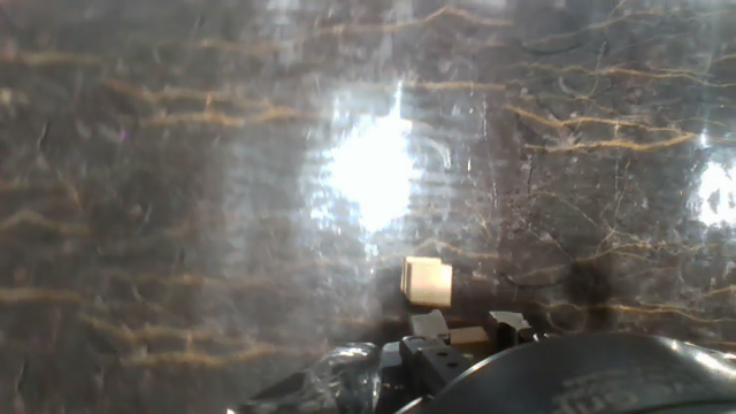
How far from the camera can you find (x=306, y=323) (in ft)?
1.066

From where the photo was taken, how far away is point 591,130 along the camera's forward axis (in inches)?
12.94

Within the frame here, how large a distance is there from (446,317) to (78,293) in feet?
0.756

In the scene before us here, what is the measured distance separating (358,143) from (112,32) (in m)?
0.173

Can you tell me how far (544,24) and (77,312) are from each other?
0.345 meters

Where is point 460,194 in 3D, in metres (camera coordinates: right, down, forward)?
(0.054, -0.010, 0.328)

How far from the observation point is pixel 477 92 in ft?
1.083

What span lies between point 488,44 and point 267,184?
6.53 inches

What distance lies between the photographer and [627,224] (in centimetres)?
32.6

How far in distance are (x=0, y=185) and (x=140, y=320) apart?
0.409 feet

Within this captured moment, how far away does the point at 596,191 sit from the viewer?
327 mm

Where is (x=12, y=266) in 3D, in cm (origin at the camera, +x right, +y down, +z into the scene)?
(-22.9, 3.5, 32.8)

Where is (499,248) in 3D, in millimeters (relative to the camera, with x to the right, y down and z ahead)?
(78, 24, 326)

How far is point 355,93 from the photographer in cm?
33.1

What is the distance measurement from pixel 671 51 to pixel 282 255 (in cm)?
27.7

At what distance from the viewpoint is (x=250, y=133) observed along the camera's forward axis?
1.086ft

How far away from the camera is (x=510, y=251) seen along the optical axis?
326 mm

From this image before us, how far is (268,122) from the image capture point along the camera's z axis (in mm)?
331
